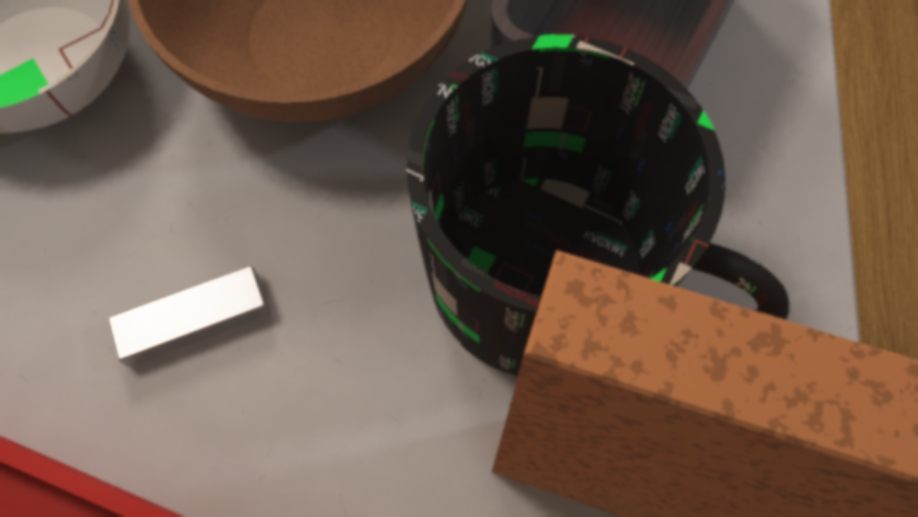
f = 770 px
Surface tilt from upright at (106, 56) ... 7°
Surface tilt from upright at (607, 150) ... 3°
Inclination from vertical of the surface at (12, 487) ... 90°
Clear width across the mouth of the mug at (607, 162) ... 4 in
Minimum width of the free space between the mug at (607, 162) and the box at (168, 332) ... 3 in
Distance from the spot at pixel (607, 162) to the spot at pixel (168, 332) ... 7 in
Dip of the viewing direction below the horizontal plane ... 68°
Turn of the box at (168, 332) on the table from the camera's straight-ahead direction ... 68°
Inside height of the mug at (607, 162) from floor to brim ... 3 in
